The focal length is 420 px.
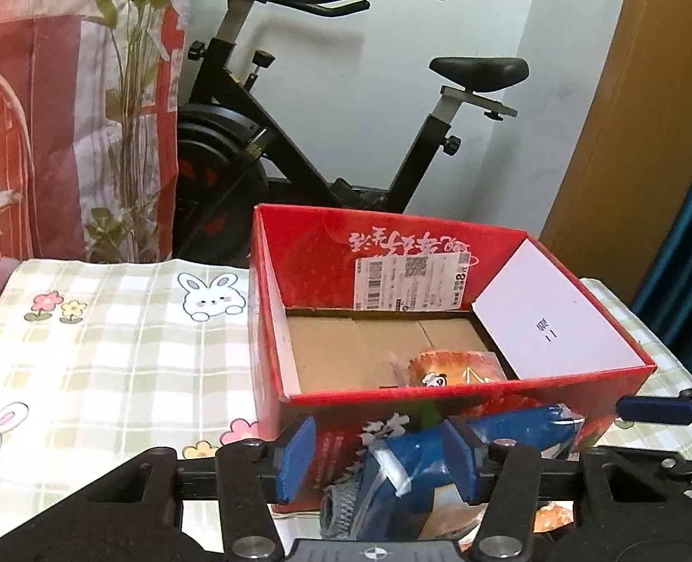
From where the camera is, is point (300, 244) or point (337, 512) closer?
point (337, 512)

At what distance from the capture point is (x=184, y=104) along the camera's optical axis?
98.1cm

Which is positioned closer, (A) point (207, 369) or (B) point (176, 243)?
(A) point (207, 369)

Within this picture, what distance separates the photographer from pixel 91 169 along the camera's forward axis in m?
0.598

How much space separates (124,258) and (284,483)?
82.1 centimetres

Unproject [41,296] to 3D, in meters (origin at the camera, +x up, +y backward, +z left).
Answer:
(-0.007, -0.400, 0.361)

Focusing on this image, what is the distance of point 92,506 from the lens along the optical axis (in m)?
0.061

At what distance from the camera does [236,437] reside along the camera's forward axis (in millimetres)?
313

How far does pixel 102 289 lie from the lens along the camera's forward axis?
1.435 feet

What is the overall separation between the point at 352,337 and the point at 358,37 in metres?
1.076

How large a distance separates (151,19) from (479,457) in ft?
2.819

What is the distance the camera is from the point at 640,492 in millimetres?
64

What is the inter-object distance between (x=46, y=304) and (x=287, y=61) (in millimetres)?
1065

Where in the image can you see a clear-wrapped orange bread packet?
(449, 373)

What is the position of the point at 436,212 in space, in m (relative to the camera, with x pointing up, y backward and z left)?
(0.246, -1.444, -0.314)

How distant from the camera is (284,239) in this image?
1.296ft

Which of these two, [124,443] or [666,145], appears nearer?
[124,443]

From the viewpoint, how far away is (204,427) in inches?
12.38

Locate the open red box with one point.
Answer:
[441,411]
